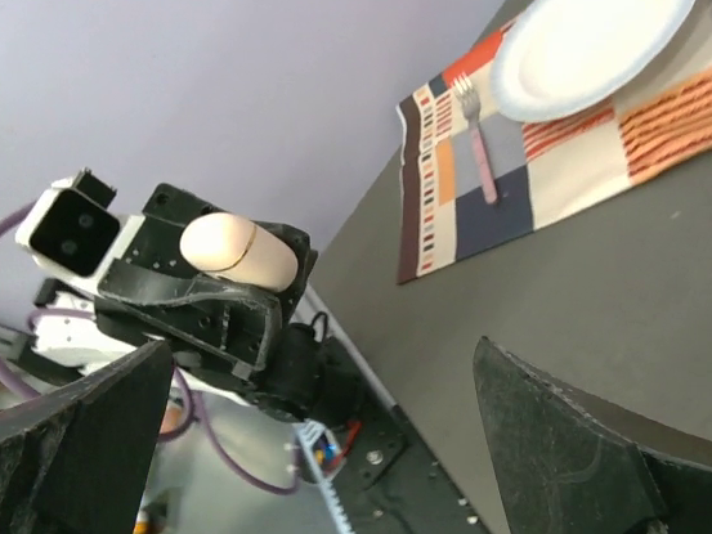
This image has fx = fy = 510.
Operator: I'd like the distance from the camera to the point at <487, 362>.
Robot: Roughly 0.138m
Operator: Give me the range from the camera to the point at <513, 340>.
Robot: Roughly 0.460m
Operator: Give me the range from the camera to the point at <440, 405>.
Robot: Roughly 0.484m
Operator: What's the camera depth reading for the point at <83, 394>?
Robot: Roughly 0.096m
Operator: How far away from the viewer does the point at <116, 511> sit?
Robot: Roughly 0.107m
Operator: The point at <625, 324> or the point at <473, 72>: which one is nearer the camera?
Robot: The point at <625, 324>
